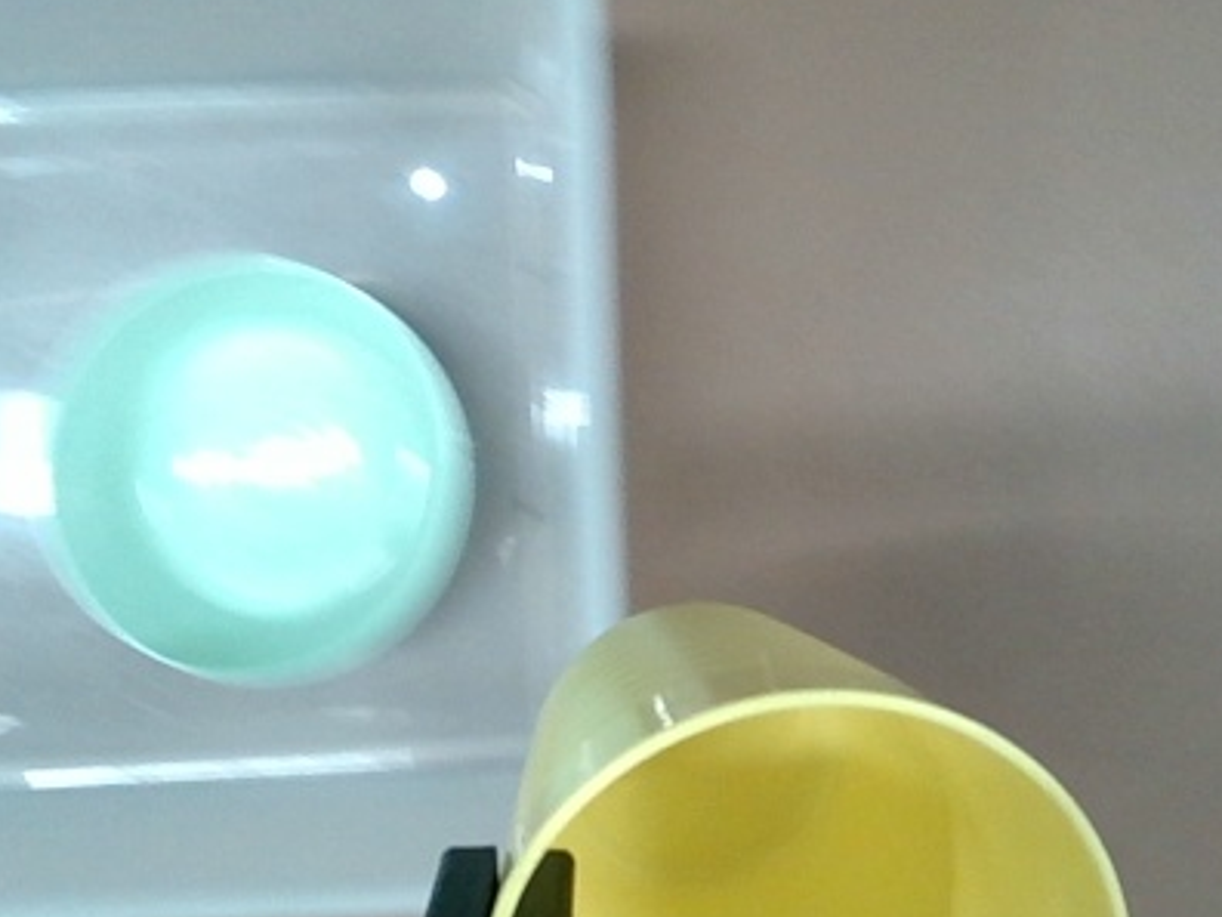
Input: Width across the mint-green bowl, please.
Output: 126 millimetres
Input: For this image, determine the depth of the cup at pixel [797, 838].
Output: 222 millimetres
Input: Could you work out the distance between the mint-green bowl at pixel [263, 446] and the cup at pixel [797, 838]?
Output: 228 millimetres
